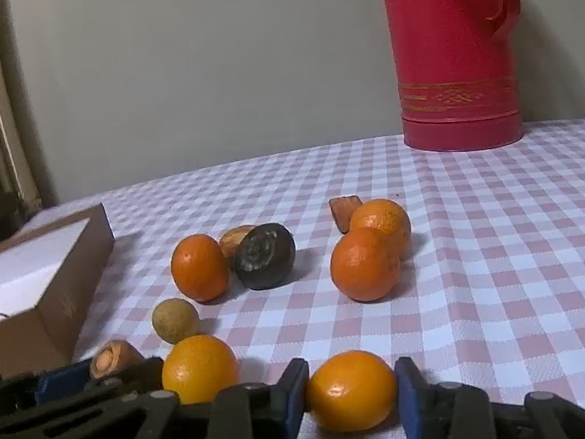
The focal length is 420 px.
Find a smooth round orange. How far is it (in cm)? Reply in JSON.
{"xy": [351, 398], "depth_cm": 12.4}
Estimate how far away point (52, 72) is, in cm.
54.6
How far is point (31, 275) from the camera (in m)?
0.348
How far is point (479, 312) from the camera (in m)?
0.197
